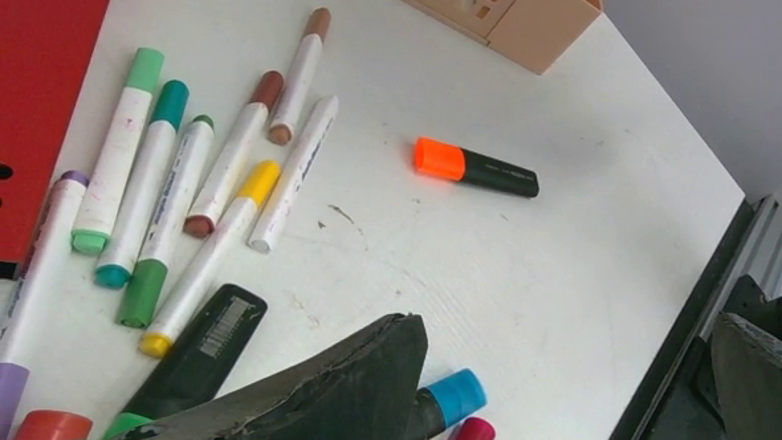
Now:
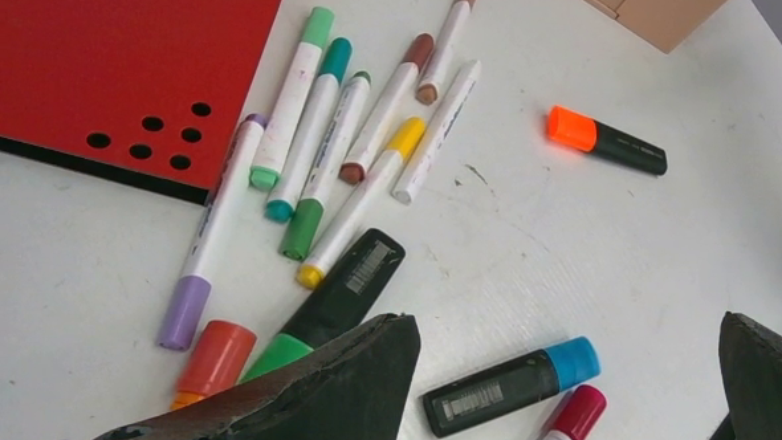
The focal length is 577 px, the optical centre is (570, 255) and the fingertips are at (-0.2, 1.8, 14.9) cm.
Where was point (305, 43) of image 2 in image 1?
[130, 88]
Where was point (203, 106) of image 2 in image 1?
[5, 168]
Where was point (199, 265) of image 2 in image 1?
[10, 350]
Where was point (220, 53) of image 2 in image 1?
[19, 106]
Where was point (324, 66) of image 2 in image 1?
[155, 113]
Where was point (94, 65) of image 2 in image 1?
out of view
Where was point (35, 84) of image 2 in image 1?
out of view
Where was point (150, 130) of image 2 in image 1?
out of view
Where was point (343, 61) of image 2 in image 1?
[179, 106]
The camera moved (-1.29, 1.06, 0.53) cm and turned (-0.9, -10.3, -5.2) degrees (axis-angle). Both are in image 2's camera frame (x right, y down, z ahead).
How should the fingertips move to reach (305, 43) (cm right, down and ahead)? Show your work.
In image 1: (130, 88)
Lens distortion: small
With the camera's turn undone = (130, 88) rotated by (0.9, 10.3, 5.2) degrees = (289, 65)
Parallax in y = 65 - 43 = 22 px
Pixels from centre = 65 - 255 = -190 px
Depth = (focal length × move down - pixels from centre × move ahead) / parallax = (577 × 1.06 - (-190) × 0.53) / 22 = (611.62 - (-100.7)) / 22 = 712.32 / 22 = 32.4 cm
Right of the camera ≈ -15.0 cm
Down from the camera ≈ -12.1 cm
Offset = (right, down, depth) - fingertips = (-15.0, -12.1, 32.4) - (-0.2, 1.8, 14.9) = (-14.8, -13.9, 17.5) cm
Is that point where the fingertips would close? no
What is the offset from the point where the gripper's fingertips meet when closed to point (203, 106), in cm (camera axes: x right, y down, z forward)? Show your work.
In image 1: (5, 168)
Lens distortion: small
With the camera's turn undone = (5, 168) rotated by (0.9, 10.3, 5.2) degrees = (187, 131)
Parallax in y = 131 - 106 = 25 px
Pixels from centre = 131 - 255 = -124 px
Depth = (focal length × move down - pixels from centre × move ahead) / parallax = (577 × 1.06 - (-124) × 0.53) / 25 = (611.62 - (-65.72)) / 25 = 677.34 / 25 = 27.1 cm
Right of the camera ≈ -17.5 cm
Down from the camera ≈ -7.1 cm
Offset = (right, down, depth) - fingertips = (-17.5, -7.1, 27.1) - (-0.2, 1.8, 14.9) = (-17.3, -8.9, 12.2) cm
Is that point where the fingertips would close? no
